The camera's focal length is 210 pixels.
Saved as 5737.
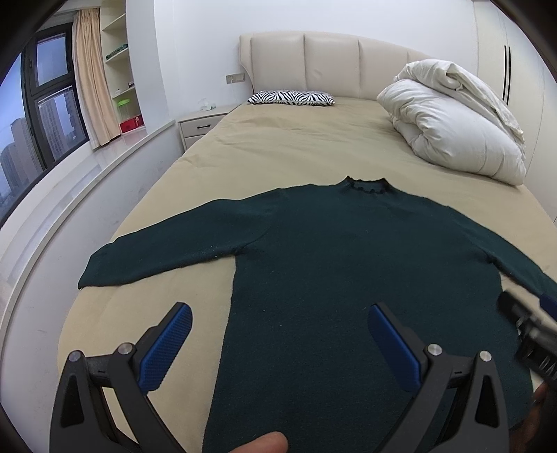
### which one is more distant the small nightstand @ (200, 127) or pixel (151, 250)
The small nightstand @ (200, 127).

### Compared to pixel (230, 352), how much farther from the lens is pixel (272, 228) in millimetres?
~125 mm.

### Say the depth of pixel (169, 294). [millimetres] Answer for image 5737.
~258 mm.

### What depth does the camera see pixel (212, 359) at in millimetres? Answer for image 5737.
~202 mm.

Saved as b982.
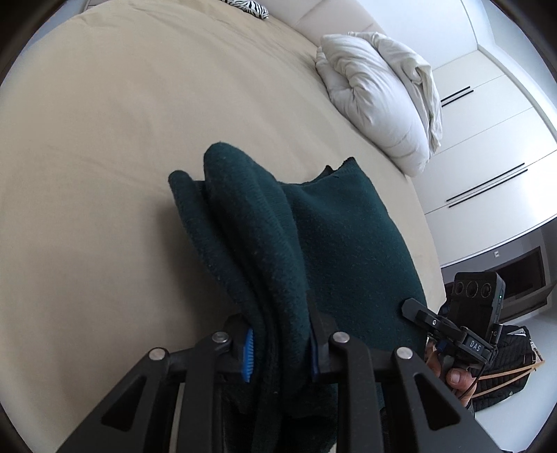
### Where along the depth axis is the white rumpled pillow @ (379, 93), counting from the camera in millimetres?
~482 mm.

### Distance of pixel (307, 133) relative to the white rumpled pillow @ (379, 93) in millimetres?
~383 mm.

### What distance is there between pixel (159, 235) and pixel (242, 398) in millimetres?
~118 mm.

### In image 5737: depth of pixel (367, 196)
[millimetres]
~396 mm.

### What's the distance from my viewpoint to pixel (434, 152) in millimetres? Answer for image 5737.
~509 mm.

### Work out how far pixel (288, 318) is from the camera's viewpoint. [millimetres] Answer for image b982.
~83 mm.

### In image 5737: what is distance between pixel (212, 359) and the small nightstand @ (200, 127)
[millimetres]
~1807 mm.

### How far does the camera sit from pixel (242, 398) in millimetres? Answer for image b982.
~84 mm.

